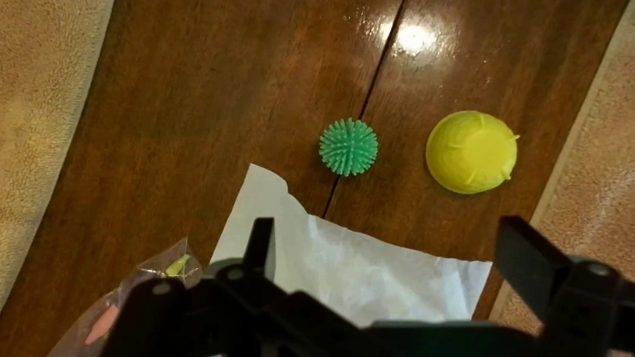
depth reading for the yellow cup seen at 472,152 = 10 in
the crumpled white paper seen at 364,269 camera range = 11 in
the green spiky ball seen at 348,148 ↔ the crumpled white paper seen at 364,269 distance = 3 in
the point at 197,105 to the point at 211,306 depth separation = 7 in
